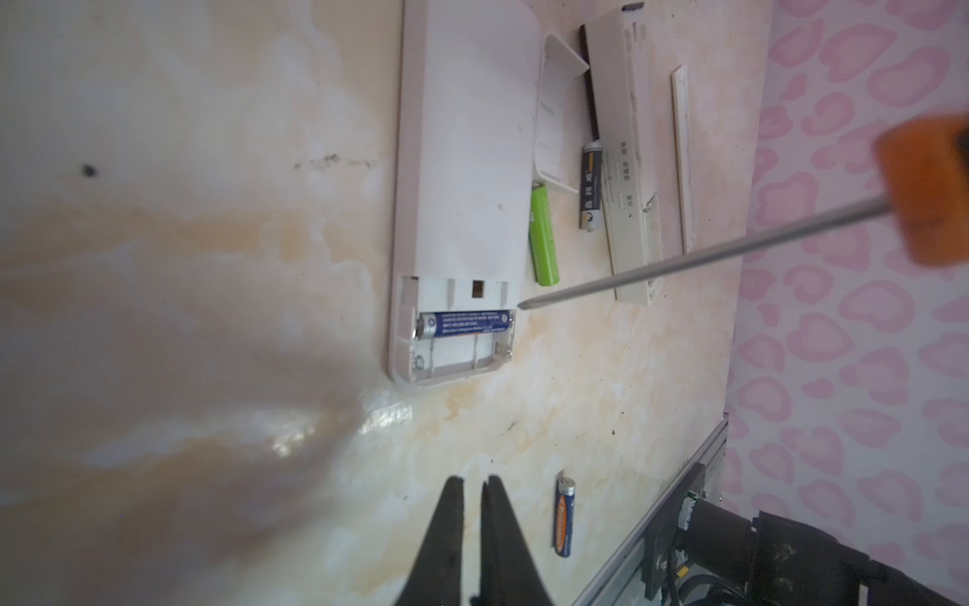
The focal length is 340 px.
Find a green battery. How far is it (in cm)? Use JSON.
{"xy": [540, 225], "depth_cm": 15.2}
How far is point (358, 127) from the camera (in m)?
0.099
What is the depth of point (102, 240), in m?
0.066
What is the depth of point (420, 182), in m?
0.099
